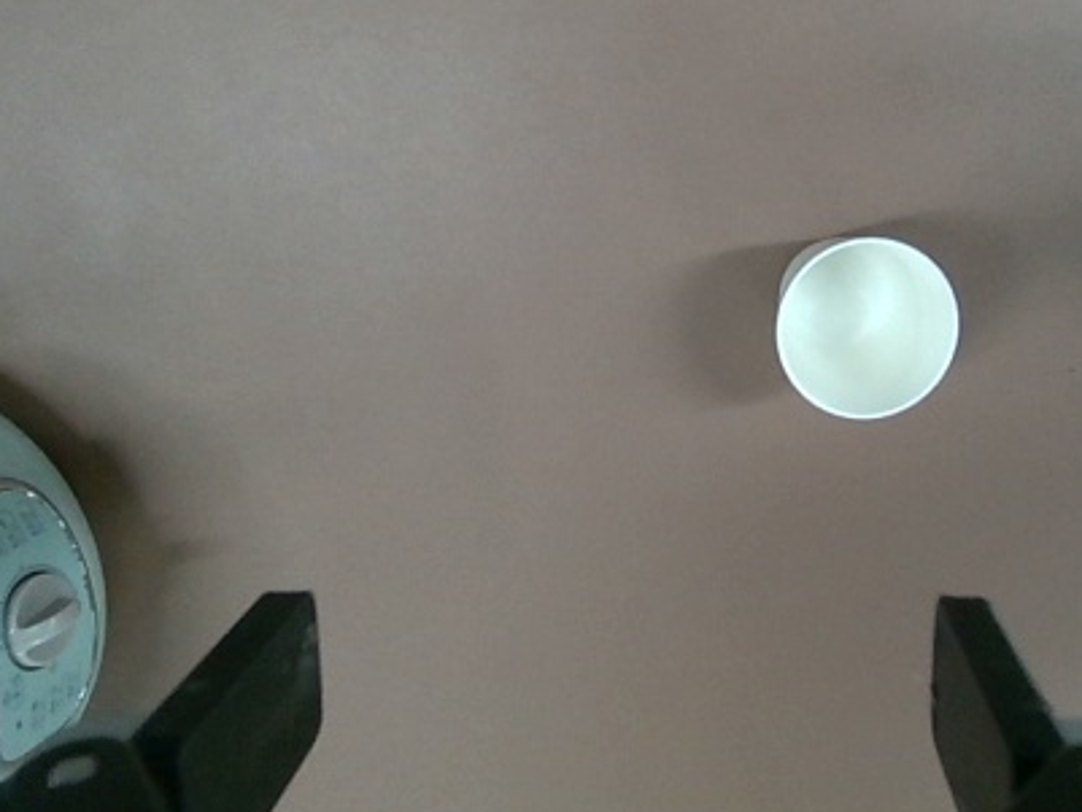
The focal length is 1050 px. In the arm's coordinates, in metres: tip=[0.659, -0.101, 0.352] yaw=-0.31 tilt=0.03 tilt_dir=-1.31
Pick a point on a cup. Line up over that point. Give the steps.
Cup: pixel (864, 300)
Where the gripper would land: (660, 301)
Offset right in the picture ≈ 0.101 m
Offset up in the picture ≈ -0.001 m
Picture right, in the arm's axes = (cos(yaw), sin(yaw)) = (cos(-0.31), sin(-0.31)) = (0.952, -0.305)
Picture up, in the arm's axes = (-sin(yaw), cos(yaw)) = (0.305, 0.952)
Move = offset right * picture right + offset up * picture up = 0.101 * (0.952, -0.305) + (-0.001) * (0.305, 0.952) = (0.096, -0.032) m
Goal = tip + move = (0.659, -0.101) + (0.096, -0.032) = (0.755, -0.133) m
Distance to move = sqrt(0.096^2 + (-0.032)^2) = 0.101 m
Lined up to begin with (within 0.02 m)? 0.101 >= 0.02, so no
